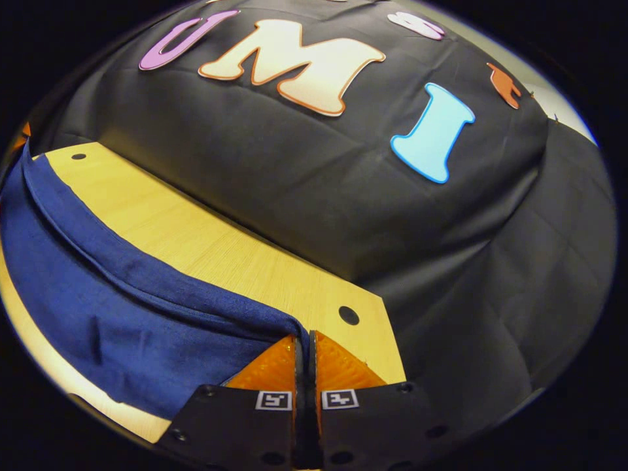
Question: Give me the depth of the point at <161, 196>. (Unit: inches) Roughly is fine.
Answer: About 14 in

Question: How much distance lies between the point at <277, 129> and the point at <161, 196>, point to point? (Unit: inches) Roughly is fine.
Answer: About 12 in

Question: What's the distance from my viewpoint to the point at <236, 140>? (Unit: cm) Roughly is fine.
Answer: About 39 cm

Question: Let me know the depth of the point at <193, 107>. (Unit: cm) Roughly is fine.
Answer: About 34 cm

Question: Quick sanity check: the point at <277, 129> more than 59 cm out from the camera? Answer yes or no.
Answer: No

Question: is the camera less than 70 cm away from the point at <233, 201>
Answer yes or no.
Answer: Yes

